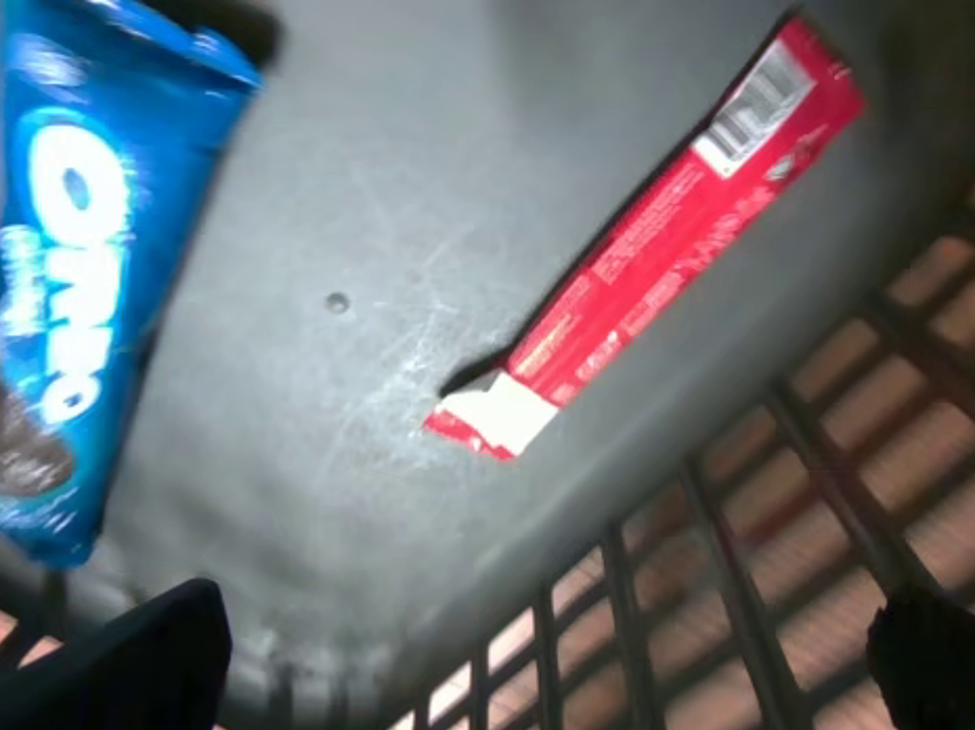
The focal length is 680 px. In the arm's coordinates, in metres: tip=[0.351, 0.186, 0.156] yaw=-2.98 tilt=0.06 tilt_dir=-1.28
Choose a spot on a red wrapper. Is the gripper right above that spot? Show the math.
Red wrapper: pixel (789, 105)
Spot straight below the gripper: (548, 338)
Offset right in the image ≈ 0.063 m
Offset up in the image ≈ 0.066 m
Image right, in the arm's axes = (cos(yaw), sin(yaw)) = (cos(-2.98), sin(-2.98)) = (-0.987, -0.161)
Image up, in the arm's axes = (-sin(yaw), cos(yaw)) = (0.161, -0.987)
Move = offset right × image right + offset up × image up = 0.063 × (-0.987, -0.161) + 0.066 × (0.161, -0.987) = (-0.052, -0.075) m
Target = tip + move = (0.351, 0.186) + (-0.052, -0.075) = (0.299, 0.111) m
Distance to move = √((-0.052)² + (-0.075)²) = 0.091 m
Lined up (within 0.02 m)? 0.091 ≥ 0.02, so no
